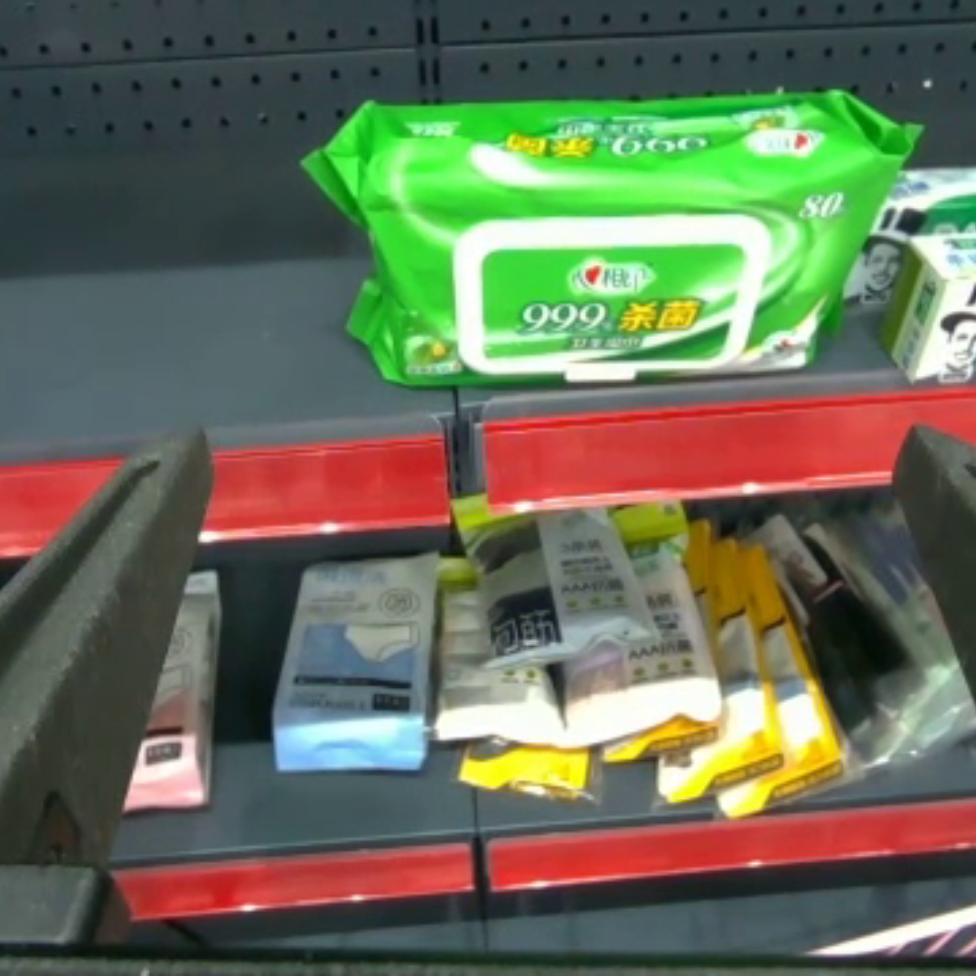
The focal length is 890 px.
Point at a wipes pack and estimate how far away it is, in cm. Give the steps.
Position in the image: (605, 231)
Endpoints: (372, 247), (865, 232)
Apparent size = √((865 - 372)² + (247 - 232)²) = 493 px
Physical size ≈ 15.4 cm
Distance from the camera = focal length · physical size / apparent size = 890 · 15.4 / 493 = 27.8 cm
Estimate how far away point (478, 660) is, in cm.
68.8
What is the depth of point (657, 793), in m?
0.652
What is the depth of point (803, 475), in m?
0.315
